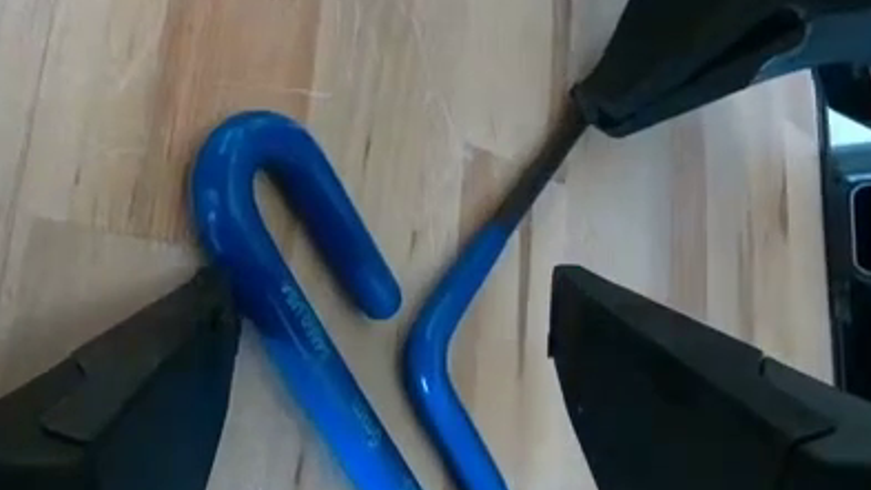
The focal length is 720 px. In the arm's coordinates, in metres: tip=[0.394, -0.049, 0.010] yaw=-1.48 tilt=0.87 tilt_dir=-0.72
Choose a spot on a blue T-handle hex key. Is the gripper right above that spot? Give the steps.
Blue T-handle hex key: pixel (291, 291)
Where the gripper would land: (321, 302)
Error right in the image: about -0.011 m
Error up in the image: about 0.002 m
Image right, in the arm's axes = (cos(yaw), sin(yaw)) = (cos(-1.48), sin(-1.48)) = (0.091, -0.996)
Image up, in the arm's axes = (-sin(yaw), cos(yaw)) = (0.996, 0.091)
Move = error right * image right + error up * image up = -0.011 * (0.091, -0.996) + 0.002 * (0.996, 0.091) = (0.001, 0.011) m
Target = tip + move = (0.394, -0.049) + (0.001, 0.011) = (0.395, -0.038) m
Length of the move = sqrt(0.001^2 + 0.011^2) = 0.011 m
Lined up (within 0.02 m)? 0.011 < 0.02, so yes
